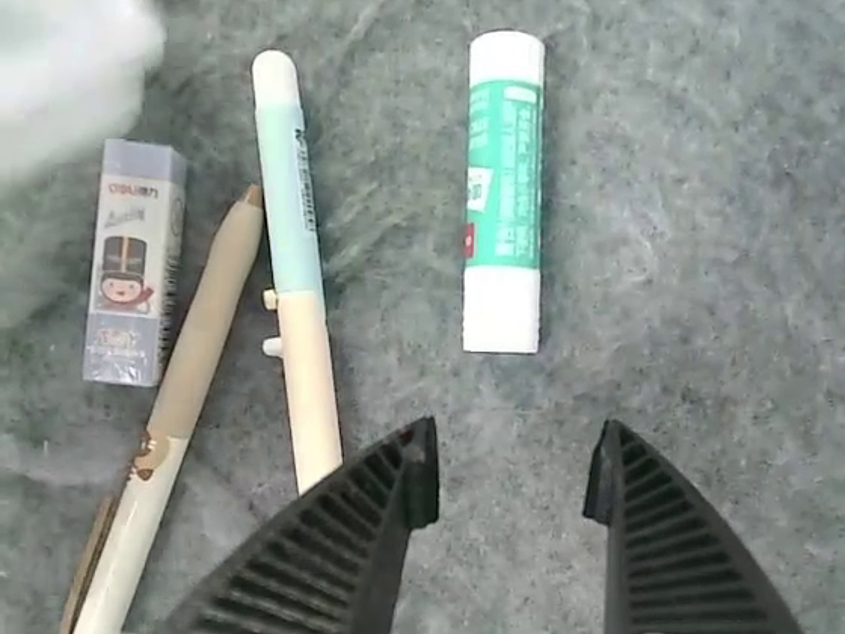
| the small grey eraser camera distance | 0.171 metres |
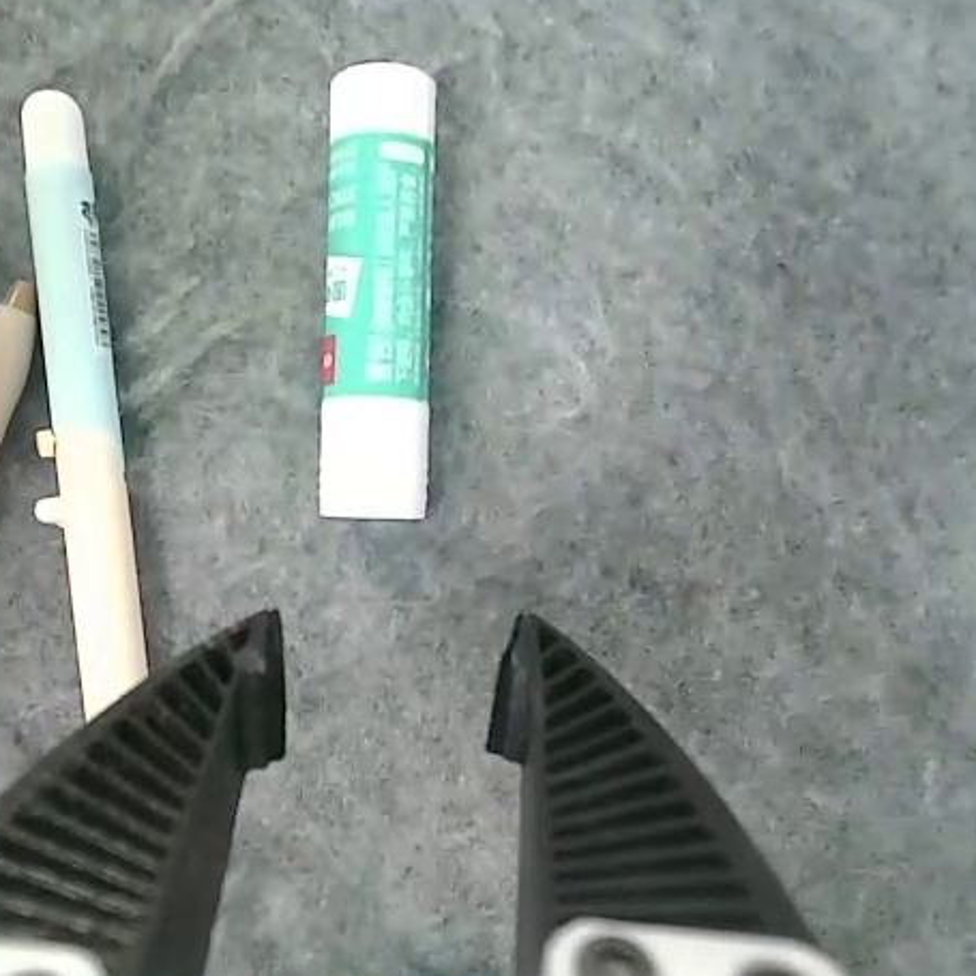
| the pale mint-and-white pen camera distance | 0.179 metres |
